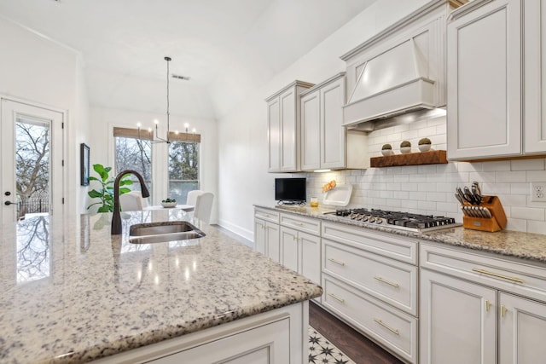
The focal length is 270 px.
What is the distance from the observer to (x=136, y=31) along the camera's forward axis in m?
4.04

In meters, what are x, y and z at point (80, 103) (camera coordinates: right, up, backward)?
(-3.29, 1.34, -4.62)

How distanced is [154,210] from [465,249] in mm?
2561

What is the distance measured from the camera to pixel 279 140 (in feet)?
12.2

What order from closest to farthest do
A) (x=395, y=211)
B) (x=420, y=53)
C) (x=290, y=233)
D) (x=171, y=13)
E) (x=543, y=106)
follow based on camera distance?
(x=543, y=106), (x=420, y=53), (x=395, y=211), (x=290, y=233), (x=171, y=13)

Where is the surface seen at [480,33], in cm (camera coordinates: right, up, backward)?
(128, 92, -167)

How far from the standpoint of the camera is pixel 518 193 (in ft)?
5.82

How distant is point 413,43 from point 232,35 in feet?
9.78

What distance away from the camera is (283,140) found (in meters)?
3.65

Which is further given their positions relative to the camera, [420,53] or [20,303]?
[420,53]

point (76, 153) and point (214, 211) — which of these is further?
point (214, 211)

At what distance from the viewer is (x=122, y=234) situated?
1509 millimetres

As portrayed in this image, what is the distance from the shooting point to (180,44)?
4434 millimetres

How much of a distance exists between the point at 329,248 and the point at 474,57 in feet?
5.72

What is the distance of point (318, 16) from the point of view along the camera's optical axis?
10.5ft

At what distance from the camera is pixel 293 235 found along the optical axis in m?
2.99

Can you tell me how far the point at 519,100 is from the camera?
4.95 feet

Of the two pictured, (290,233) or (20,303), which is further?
(290,233)

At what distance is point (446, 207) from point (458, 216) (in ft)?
0.36

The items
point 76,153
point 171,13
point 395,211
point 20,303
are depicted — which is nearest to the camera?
point 20,303

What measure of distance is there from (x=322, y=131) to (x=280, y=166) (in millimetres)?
899

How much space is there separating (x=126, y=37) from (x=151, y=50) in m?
0.47

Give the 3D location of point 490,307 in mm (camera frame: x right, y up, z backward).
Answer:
(1115, -642, -1383)
